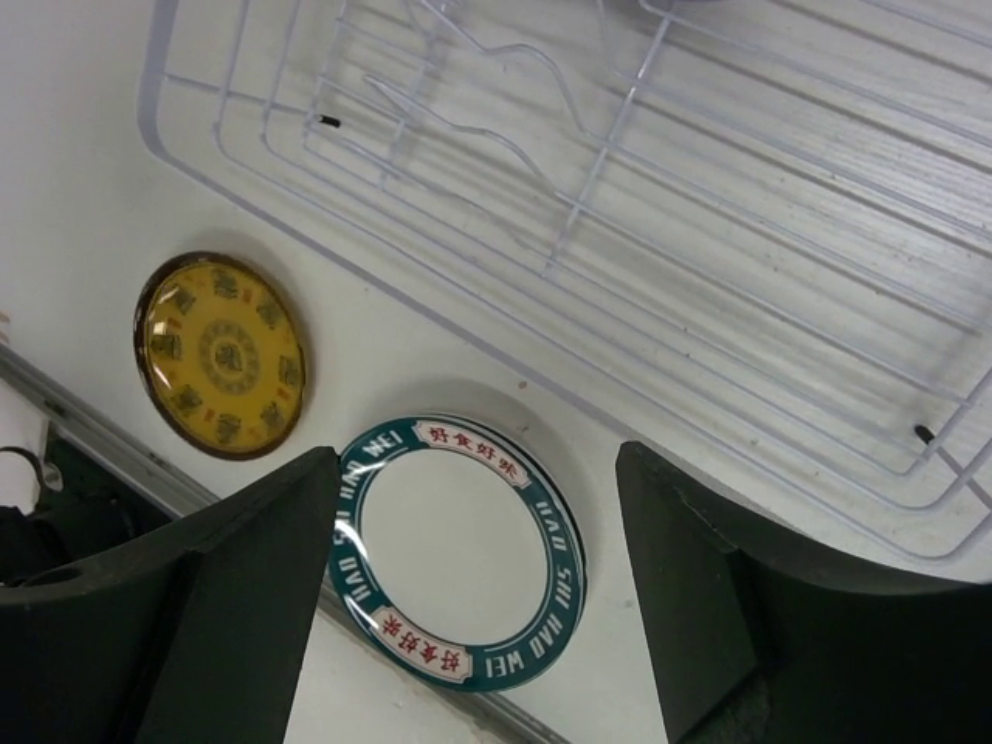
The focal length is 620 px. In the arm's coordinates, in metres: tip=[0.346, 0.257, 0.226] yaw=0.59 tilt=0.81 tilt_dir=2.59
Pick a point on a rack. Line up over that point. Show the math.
Rack: at (698, 213)
Going straight down, the gripper lands at: (637, 358)
Gap right in the picture ≈ 0.028 m
Gap up in the picture ≈ 0.074 m
Picture right, in the arm's axes = (cos(yaw), sin(yaw)) = (cos(0.59), sin(0.59)) = (0.831, 0.556)
Picture up, in the arm's axes = (-sin(yaw), cos(yaw)) = (-0.556, 0.831)
Move = gap right × picture right + gap up × picture up = 0.028 × (0.831, 0.556) + 0.074 × (-0.556, 0.831) = (-0.018, 0.077) m
Goal = tip + move = (0.346, 0.257) + (-0.018, 0.077) = (0.328, 0.334) m
Distance to move = √((-0.018)² + 0.077²) = 0.079 m
Lined up before moving (within 0.02 m)? 0.079 ≥ 0.02, so no
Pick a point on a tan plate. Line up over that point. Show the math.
Tan plate: at (219, 341)
Going straight down, the gripper lands at: (637, 358)
Gap right in the picture ≈ -0.303 m
Gap up in the picture ≈ 0.000 m
Picture right, in the arm's axes = (cos(yaw), sin(yaw)) = (cos(0.59), sin(0.59)) = (0.831, 0.556)
Picture up, in the arm's axes = (-sin(yaw), cos(yaw)) = (-0.556, 0.831)
Move = gap right × picture right + gap up × picture up = -0.303 × (0.831, 0.556) + 0.000 × (-0.556, 0.831) = (-0.252, -0.168) m
Goal = tip + move = (0.346, 0.257) + (-0.252, -0.168) = (0.094, 0.089) m
Distance to move = √((-0.252)² + (-0.168)²) = 0.303 m
Lined up before moving (within 0.02 m)? 0.303 ≥ 0.02, so no
